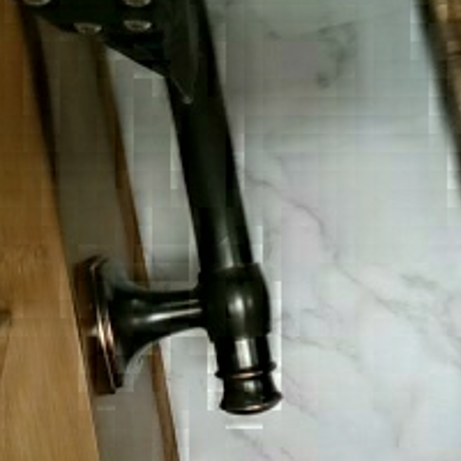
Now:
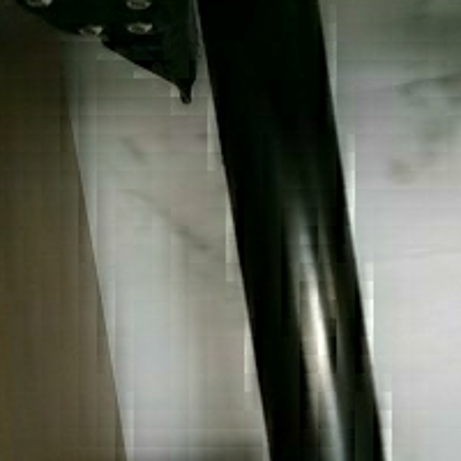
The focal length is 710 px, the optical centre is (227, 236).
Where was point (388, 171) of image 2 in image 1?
[316, 80]
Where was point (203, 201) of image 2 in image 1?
hidden
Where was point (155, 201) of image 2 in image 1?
hidden
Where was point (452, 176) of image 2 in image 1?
[353, 81]
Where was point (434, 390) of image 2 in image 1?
[347, 211]
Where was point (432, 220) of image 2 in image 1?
[341, 108]
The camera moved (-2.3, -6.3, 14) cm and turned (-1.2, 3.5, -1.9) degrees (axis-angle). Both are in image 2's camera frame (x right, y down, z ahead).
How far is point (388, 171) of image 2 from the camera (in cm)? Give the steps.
Match in image 1: (316, 80)
Lens distortion: small
With the camera's turn undone = (316, 80) rotated by (1.2, -3.5, 1.9) degrees = (278, 68)
Disparity in x = 278 - 388 = -110 px
Pixels from centre = 278 - 227 = 51 px
Depth = (focal length * move right - pixels from centre * move ahead) / disparity = (710 * (-2.3) - 51 * 14) / (-110) = (-1633 - 714) / (-110) = -2347 / (-110) = 21.3 cm
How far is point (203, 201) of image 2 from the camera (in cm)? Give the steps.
Match in image 1: hidden, so can't triangulate
Estimated depth ~ 20.7 cm
